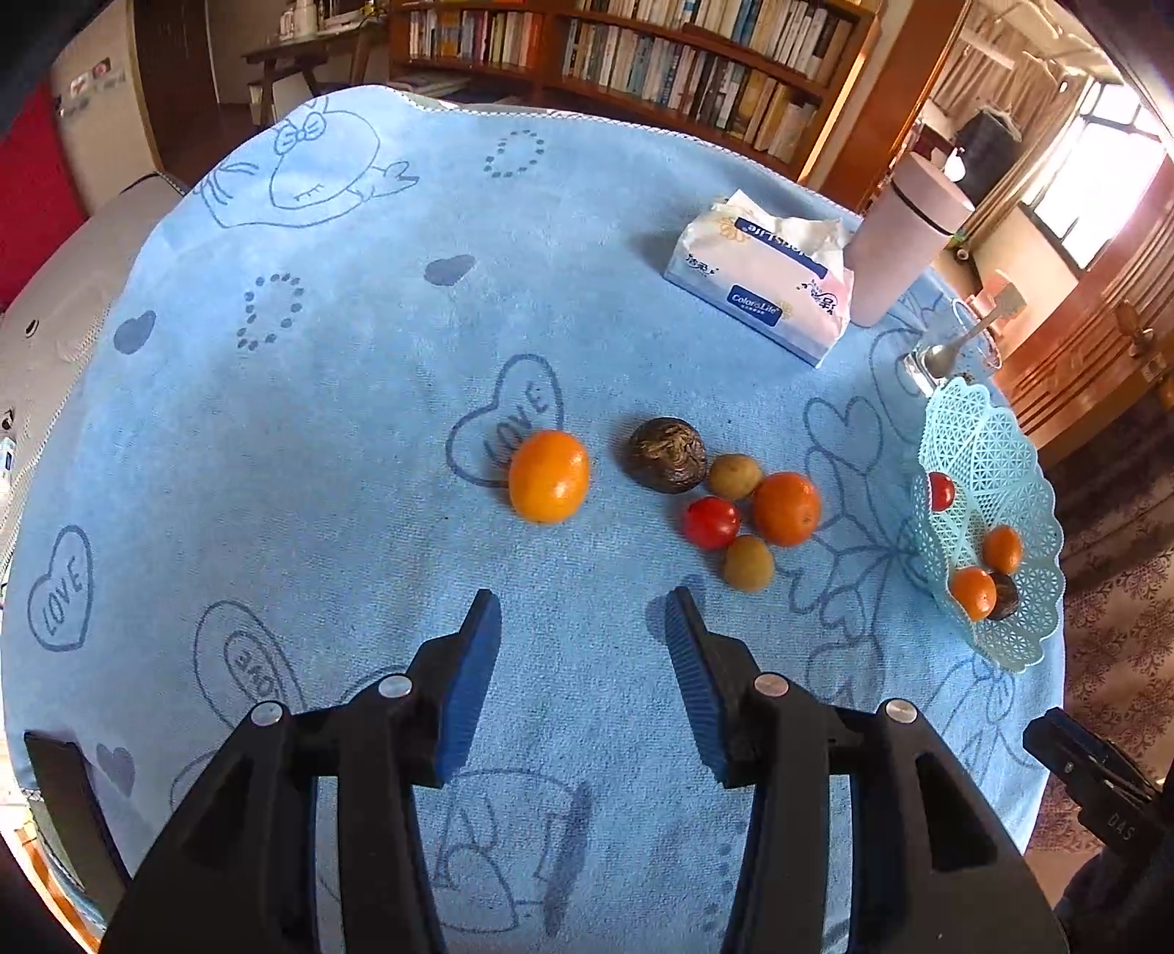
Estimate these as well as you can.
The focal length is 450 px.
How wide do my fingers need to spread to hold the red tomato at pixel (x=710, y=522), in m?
My estimate is 0.028 m.
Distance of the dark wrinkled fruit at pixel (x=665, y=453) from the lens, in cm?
21.5 cm, roughly.
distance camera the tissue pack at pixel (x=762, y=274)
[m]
0.253 m.
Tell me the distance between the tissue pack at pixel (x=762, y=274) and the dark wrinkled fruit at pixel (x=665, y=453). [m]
Best guess: 0.147 m.
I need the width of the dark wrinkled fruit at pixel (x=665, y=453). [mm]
Roughly 42 mm.
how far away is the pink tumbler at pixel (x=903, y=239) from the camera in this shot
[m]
Looks like 0.234 m.
